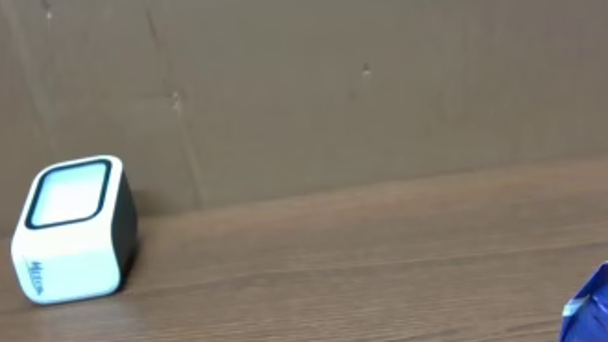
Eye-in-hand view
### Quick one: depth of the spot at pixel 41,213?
Its depth is about 53 centimeters.

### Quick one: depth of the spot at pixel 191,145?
Its depth is about 63 centimeters.

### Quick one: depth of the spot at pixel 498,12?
Its depth is about 56 centimeters.

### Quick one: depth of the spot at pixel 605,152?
Its depth is about 60 centimeters.

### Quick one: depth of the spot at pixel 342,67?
Its depth is about 59 centimeters.

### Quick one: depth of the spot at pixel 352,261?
Its depth is about 49 centimeters.

